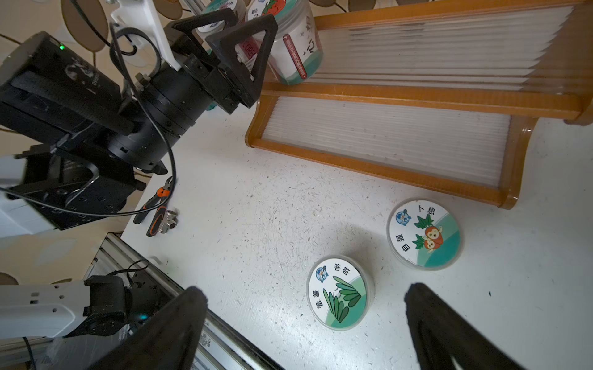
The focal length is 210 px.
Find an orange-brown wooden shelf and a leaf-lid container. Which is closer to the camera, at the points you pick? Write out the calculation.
Orange-brown wooden shelf: at (368, 166), depth ≈ 38.7 cm
Leaf-lid container: at (338, 293), depth ≈ 26.5 cm
Depths: 26.5 < 38.7
Closer: leaf-lid container
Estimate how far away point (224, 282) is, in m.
0.432
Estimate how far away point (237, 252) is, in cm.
44.4
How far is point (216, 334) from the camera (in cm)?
40.3
